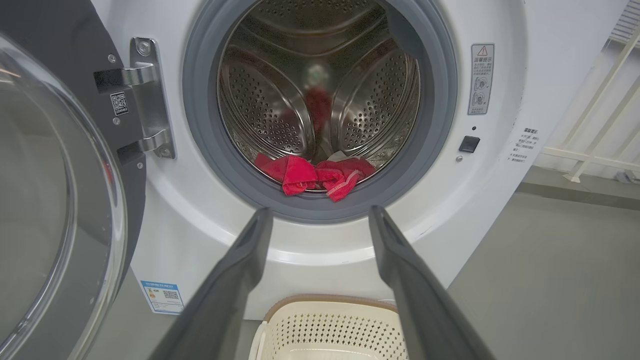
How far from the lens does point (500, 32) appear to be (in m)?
0.257

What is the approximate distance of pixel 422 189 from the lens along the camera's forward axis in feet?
1.236

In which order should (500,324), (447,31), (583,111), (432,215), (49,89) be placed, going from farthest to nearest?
(583,111)
(500,324)
(432,215)
(447,31)
(49,89)

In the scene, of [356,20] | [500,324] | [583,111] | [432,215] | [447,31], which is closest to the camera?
[447,31]

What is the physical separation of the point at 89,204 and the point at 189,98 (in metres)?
0.163

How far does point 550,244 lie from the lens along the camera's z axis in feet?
3.277

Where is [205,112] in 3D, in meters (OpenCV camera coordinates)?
(-0.143, -0.104, 0.303)

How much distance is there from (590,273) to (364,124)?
1.063 m

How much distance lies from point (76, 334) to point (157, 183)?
0.205 meters

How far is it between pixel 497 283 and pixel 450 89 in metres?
0.765

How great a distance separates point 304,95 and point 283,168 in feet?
0.953

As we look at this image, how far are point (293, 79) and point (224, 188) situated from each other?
39.1 cm

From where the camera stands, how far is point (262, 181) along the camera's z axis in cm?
41.8

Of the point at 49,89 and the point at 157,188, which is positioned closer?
the point at 49,89

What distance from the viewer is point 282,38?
561mm

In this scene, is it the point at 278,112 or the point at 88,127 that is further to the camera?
the point at 278,112

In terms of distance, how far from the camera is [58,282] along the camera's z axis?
202mm

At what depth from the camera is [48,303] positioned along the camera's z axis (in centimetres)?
19.8

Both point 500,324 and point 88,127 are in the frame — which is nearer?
point 88,127

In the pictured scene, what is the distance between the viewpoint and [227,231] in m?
0.407

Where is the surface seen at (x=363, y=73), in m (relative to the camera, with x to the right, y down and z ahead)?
(0.110, -0.303, 0.595)

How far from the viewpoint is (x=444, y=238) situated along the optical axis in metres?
0.408

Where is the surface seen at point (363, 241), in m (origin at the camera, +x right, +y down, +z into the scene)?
(0.078, 0.082, 0.432)
